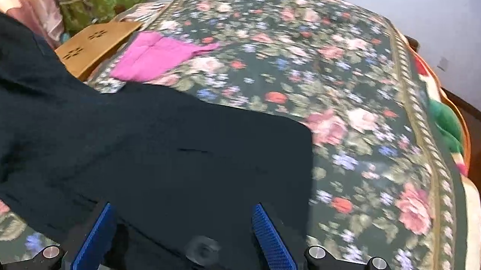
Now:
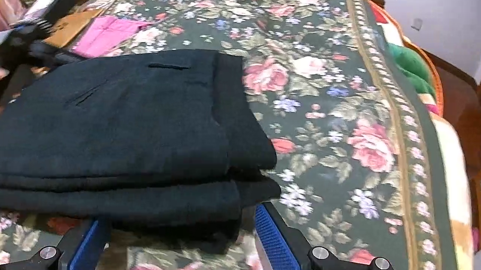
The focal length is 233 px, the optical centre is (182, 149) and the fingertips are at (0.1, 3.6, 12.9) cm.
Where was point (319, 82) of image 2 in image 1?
[372, 138]
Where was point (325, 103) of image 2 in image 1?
[378, 164]
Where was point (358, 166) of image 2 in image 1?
[402, 229]
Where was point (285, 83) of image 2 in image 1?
[343, 137]
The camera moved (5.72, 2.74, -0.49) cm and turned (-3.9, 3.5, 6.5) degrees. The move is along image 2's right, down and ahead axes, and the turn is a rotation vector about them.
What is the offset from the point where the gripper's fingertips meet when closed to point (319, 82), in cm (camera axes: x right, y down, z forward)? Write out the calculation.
In image 1: (372, 138)
Lens distortion: too large to triangulate
Depth by eye ≈ 24.3 cm
Right of the camera ≈ 16.9 cm
Down from the camera ≈ -8.3 cm
From the fingertips = (right, down, depth) - fingertips = (16.9, -8.3, 24.3) - (0.1, 3.6, 12.9) = (16.8, -11.9, 11.4) cm
Would the fingertips close on that exact spot? no
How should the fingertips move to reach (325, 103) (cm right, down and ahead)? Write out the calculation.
In image 1: (378, 164)
Lens distortion: too large to triangulate
Depth by eye ≈ 20.8 cm
Right of the camera ≈ 14.9 cm
Down from the camera ≈ -4.7 cm
From the fingertips = (right, down, depth) - fingertips = (14.9, -4.7, 20.8) - (0.1, 3.6, 12.9) = (14.8, -8.3, 7.9) cm
Would the fingertips close on that exact spot? no
